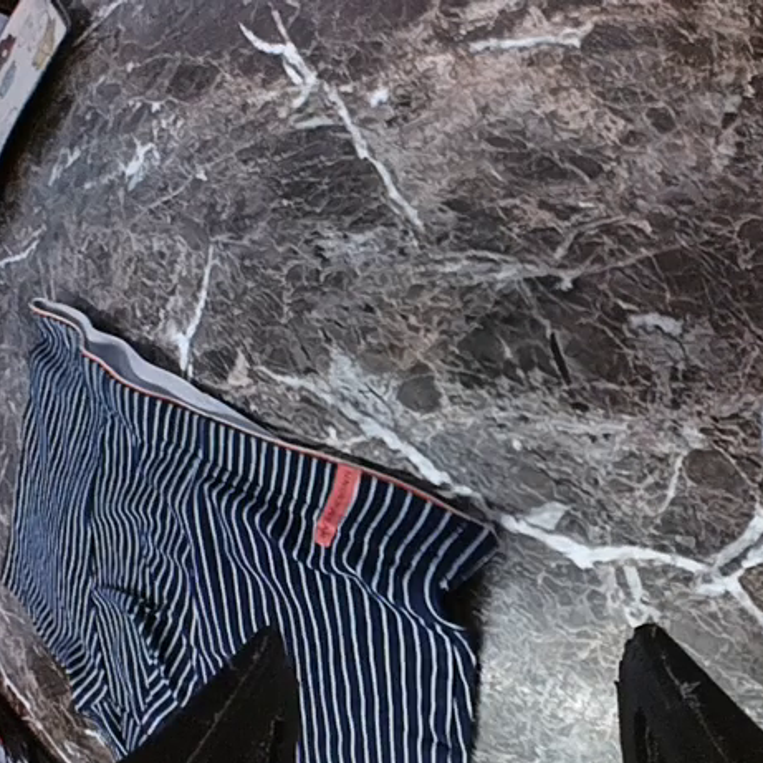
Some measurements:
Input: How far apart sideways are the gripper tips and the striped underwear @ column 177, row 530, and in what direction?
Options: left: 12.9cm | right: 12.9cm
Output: left: 12.9cm
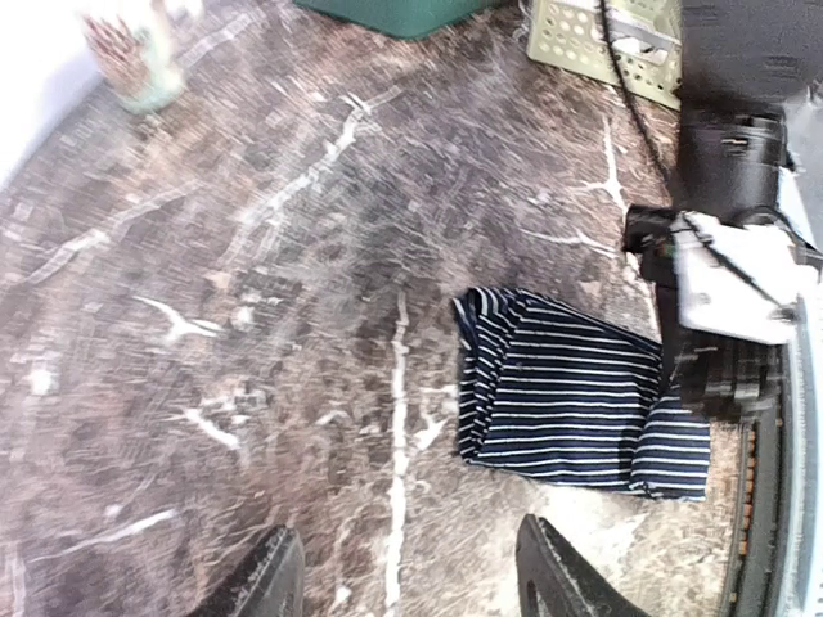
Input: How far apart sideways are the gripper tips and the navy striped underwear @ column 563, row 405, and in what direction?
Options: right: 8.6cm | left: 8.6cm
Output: right: 8.6cm
